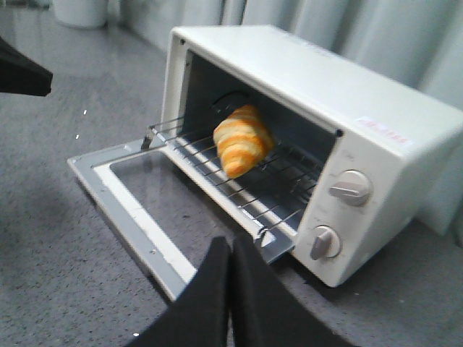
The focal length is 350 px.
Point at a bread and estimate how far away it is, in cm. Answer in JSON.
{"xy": [243, 140], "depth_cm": 46.4}
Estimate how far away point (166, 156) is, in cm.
60.0
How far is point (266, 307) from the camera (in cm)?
7.3
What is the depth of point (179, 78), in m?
0.523
